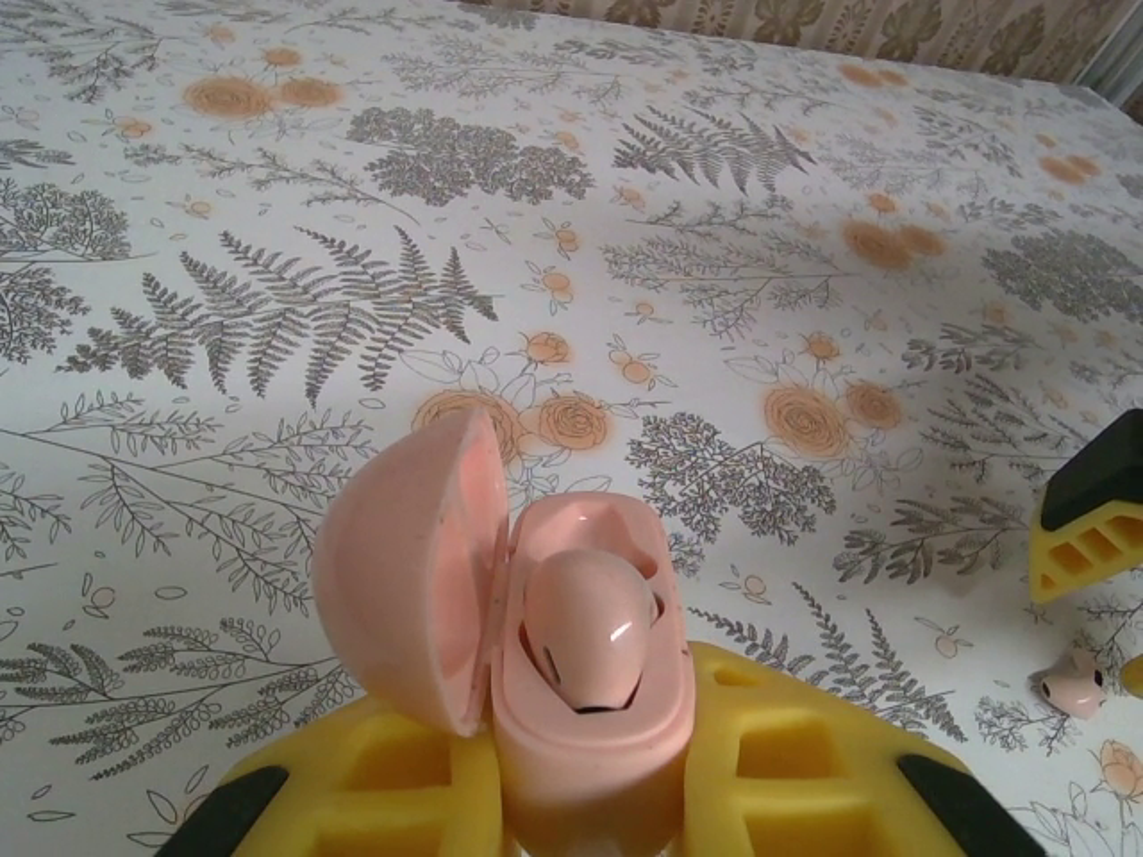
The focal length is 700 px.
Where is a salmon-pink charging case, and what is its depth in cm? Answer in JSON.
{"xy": [422, 572], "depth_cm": 6.2}
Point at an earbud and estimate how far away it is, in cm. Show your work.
Location: (590, 602)
Endpoints: (590, 550), (590, 711)
Span in pixels = 711 - 550 = 161 px
Physical span ≈ 1.5 cm
Depth = focal length * physical span / span in pixels = 700 * 1.5 / 161 = 6.5 cm
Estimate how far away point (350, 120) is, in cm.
36.7
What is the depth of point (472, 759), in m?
0.06
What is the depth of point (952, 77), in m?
0.65
